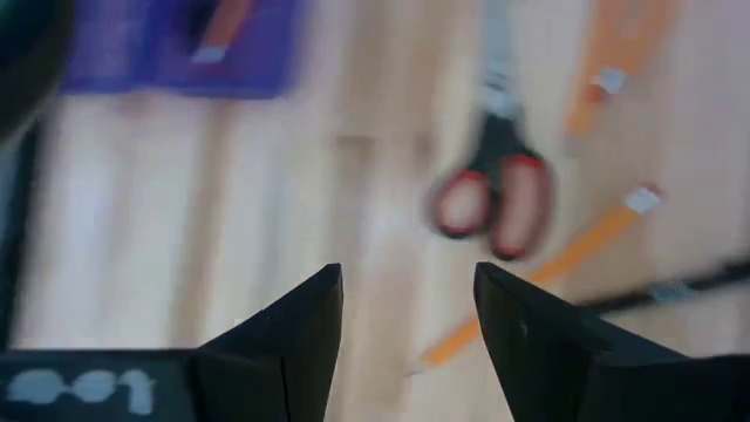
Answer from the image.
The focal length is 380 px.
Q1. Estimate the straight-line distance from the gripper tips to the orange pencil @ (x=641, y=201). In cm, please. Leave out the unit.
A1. 19.0

